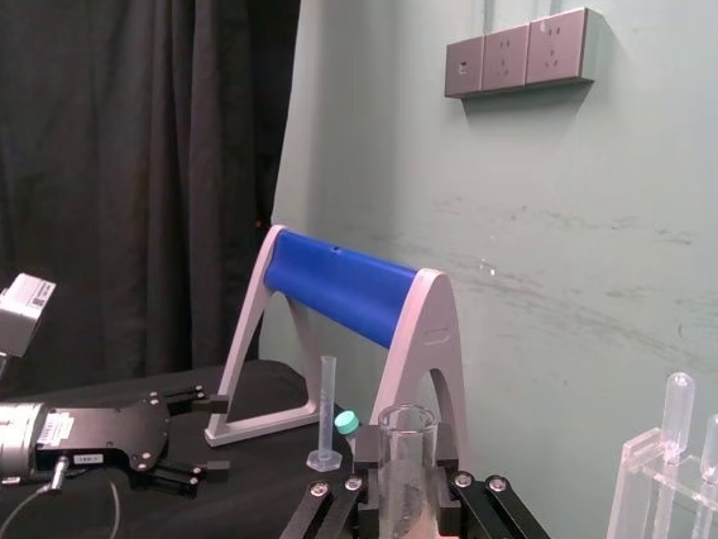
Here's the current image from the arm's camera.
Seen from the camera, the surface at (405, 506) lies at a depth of 0.148 m.
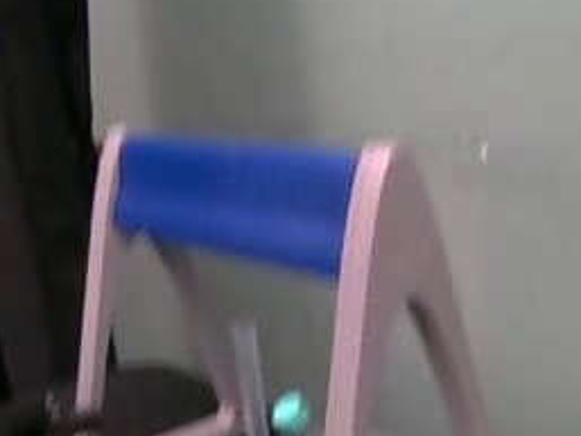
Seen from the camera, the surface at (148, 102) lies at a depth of 1.434 m.
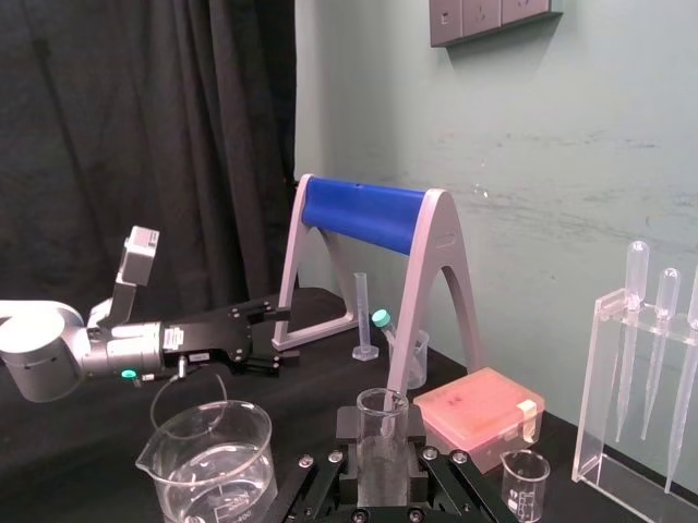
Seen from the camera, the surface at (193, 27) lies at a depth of 0.986 m.
